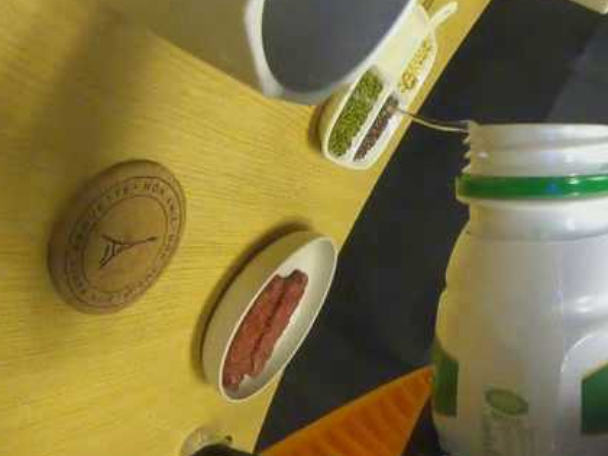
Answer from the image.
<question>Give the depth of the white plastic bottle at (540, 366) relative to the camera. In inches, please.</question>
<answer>3.5</answer>
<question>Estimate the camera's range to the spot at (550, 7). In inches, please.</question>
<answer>21.5</answer>
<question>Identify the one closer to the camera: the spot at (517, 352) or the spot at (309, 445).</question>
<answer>spot at (517, 352)</answer>
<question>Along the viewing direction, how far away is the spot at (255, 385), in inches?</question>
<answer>16.5</answer>
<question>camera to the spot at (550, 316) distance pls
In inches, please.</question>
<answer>3.5</answer>
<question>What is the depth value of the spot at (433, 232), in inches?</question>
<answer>26.4</answer>
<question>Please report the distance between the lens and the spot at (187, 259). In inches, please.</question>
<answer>11.5</answer>
